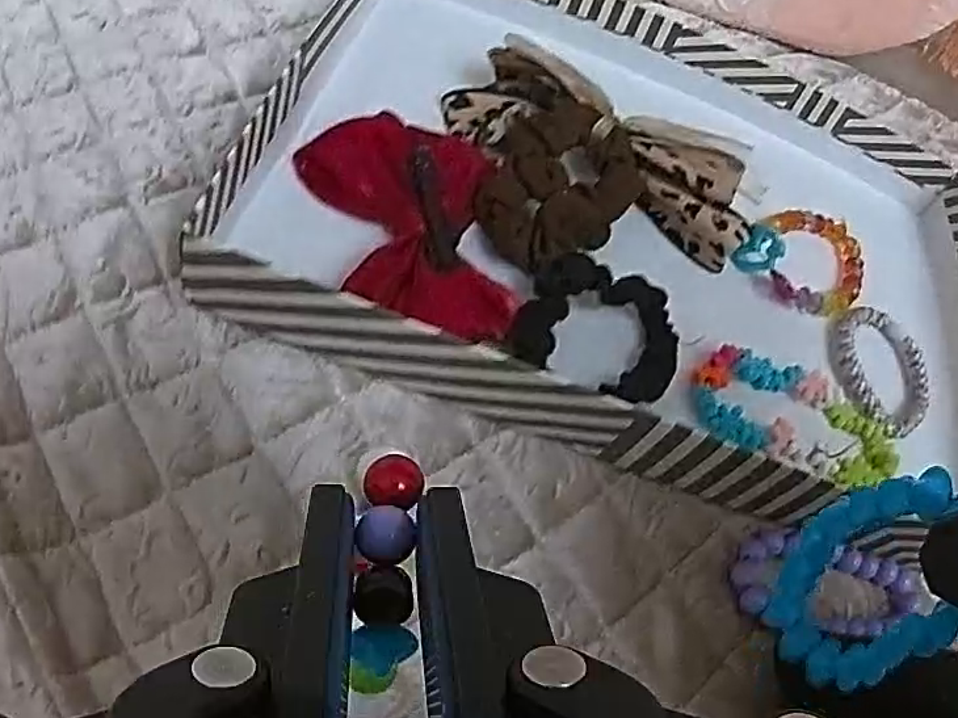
Prompt: To get to the red bow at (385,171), must the brown scrunchie at (537,213) move right or left in the picture?
Response: left

Prompt: If the robot picked up the black scrunchie at (567,277), which horizontal direction would it need to carry it to reach the red bow?
Response: left

Prompt: To bring the black scrunchie at (567,277) to the striped tray at (414,29), should the robot move it toward the left or the right side of the image?
Response: left

Prompt: Is the brown scrunchie at (537,213) wider than 10 centimetres across?
Response: no

